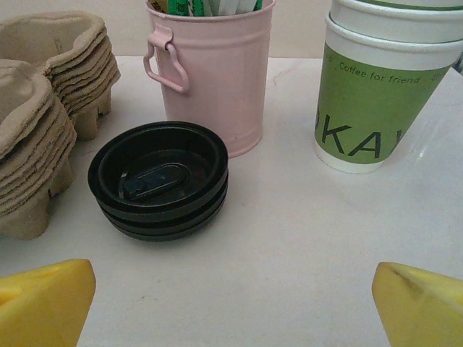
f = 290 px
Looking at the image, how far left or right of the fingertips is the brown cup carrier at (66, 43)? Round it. From here, 0.16 m left.
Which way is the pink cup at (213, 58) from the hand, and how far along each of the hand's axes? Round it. Estimate: 0.01 m left, 0.06 m up and 0.13 m forward.
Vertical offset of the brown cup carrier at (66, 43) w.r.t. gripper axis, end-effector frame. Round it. About 0.06 m up.
